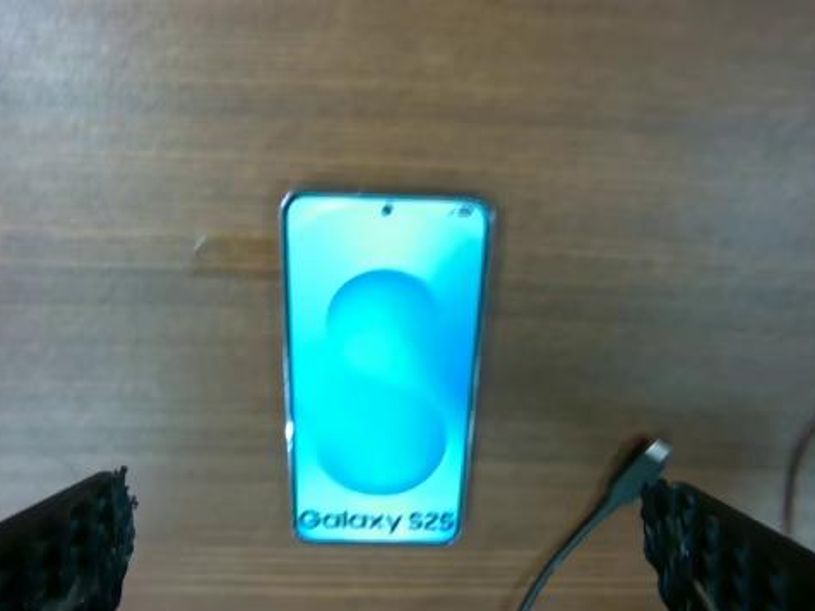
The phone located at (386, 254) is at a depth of 19.0cm.
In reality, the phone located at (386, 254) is 7.1cm wide.
